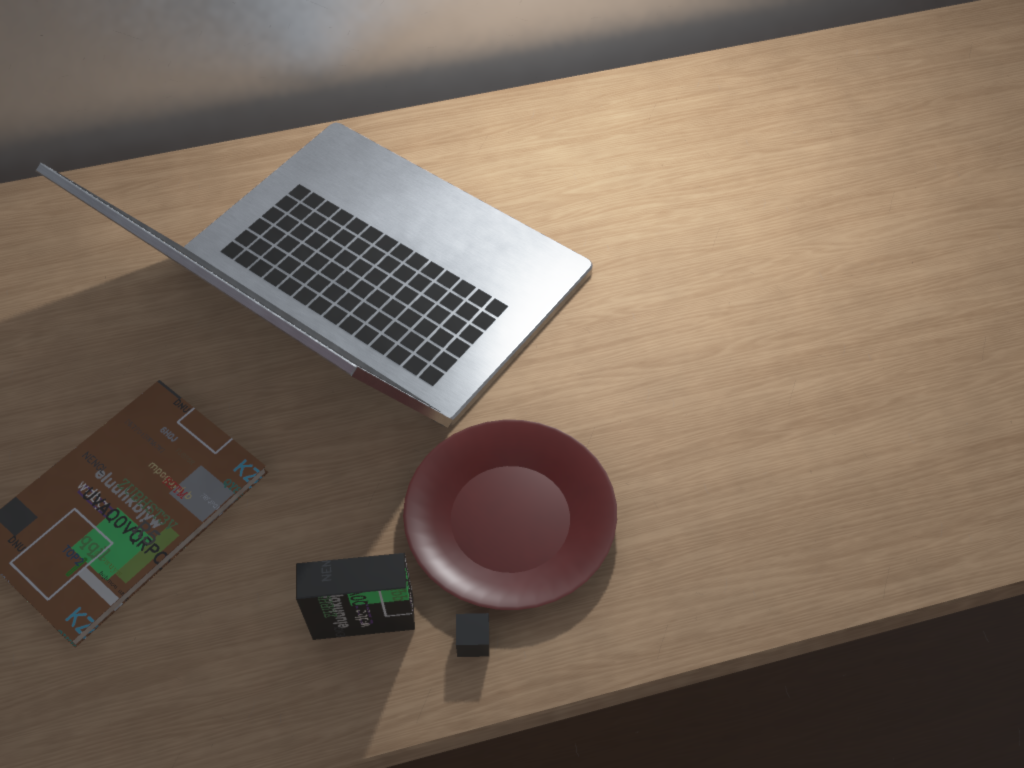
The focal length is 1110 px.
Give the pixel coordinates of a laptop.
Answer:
(378, 269)

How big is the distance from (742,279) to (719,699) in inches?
34.22

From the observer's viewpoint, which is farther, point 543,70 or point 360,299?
point 543,70

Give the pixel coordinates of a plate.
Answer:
[510,514]

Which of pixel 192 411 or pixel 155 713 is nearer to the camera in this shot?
pixel 155 713

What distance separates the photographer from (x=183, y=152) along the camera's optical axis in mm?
1162

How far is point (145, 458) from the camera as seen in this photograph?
3.082 ft

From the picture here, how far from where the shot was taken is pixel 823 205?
1114 millimetres

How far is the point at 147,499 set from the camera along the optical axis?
91.7 centimetres

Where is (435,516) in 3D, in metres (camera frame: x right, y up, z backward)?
(-0.063, -0.108, -0.909)

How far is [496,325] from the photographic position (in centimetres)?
101.6

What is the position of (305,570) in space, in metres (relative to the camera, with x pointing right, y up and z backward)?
(-0.150, -0.135, -0.806)

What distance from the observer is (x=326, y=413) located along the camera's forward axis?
3.207 feet

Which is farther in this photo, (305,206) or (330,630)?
(305,206)

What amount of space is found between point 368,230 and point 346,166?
93mm

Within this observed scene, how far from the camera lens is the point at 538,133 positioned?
3.855ft

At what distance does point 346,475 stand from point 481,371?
0.151 m

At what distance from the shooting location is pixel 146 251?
3.561 ft

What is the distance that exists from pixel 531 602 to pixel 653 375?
0.252 m
